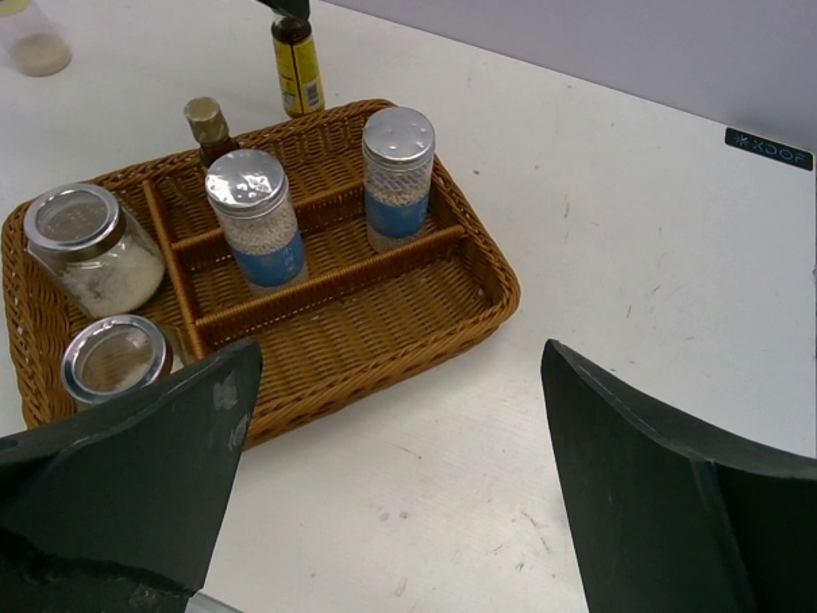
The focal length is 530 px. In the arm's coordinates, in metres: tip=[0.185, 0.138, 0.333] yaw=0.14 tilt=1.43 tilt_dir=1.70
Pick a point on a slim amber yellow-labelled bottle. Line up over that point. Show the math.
Slim amber yellow-labelled bottle: at (300, 66)
Where the gripper would land: (395, 522)
Gap right in the image: about -0.105 m
Gap up in the image: about 0.387 m
Image right, in the arm's axes = (cos(yaw), sin(yaw)) = (cos(0.14), sin(0.14)) = (0.990, 0.140)
Image up, in the arm's axes = (-sin(yaw), cos(yaw)) = (-0.140, 0.990)
Move = gap right * image right + gap up * image up = -0.105 * (0.990, 0.140) + 0.387 * (-0.140, 0.990) = (-0.158, 0.368) m
Goal = tip + move = (0.185, 0.138) + (-0.158, 0.368) = (0.027, 0.506) m
Distance to move = sqrt((-0.158)^2 + 0.368^2) = 0.400 m
Lined up before the move (within 0.02 m)? 0.400 >= 0.02, so no
